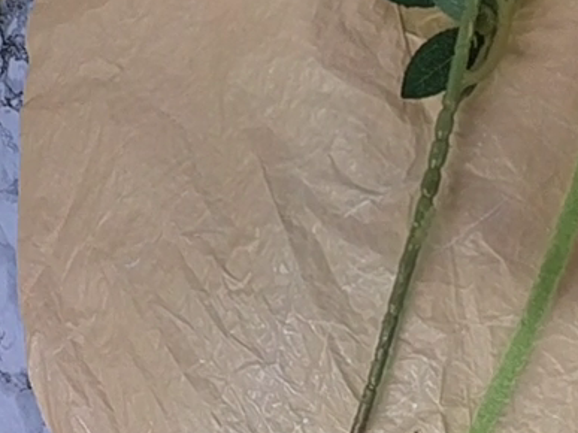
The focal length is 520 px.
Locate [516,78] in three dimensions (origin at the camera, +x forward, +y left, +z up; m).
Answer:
(0.152, -0.073, 0.045)

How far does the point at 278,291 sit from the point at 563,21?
0.461 feet

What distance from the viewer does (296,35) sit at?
0.637 feet

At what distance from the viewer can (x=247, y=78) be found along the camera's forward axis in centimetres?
20.7

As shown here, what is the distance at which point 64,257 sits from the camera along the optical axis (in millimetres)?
268

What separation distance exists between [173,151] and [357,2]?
103 mm

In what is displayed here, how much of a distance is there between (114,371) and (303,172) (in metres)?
0.14

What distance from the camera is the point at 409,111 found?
0.17 meters

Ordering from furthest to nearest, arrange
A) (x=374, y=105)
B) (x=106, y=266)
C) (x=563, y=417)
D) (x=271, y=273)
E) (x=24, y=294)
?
1. (x=24, y=294)
2. (x=106, y=266)
3. (x=271, y=273)
4. (x=374, y=105)
5. (x=563, y=417)

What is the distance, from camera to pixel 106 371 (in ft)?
0.80

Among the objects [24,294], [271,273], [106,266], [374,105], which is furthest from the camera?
[24,294]

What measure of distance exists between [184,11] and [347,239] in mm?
138

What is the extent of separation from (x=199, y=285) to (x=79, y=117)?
0.417 ft

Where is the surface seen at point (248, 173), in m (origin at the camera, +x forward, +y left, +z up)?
(0.204, 0.016, 0.017)

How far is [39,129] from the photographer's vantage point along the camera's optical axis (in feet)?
0.95

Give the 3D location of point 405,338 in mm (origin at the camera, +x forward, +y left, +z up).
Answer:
(167, -39, -41)

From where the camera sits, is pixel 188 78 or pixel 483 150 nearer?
pixel 483 150

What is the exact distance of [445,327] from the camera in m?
0.16

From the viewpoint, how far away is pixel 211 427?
209 mm

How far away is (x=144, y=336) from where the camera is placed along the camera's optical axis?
23.2 cm

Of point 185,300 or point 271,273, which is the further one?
point 185,300

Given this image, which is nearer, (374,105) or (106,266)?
(374,105)

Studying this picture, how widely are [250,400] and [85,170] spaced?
0.15 metres
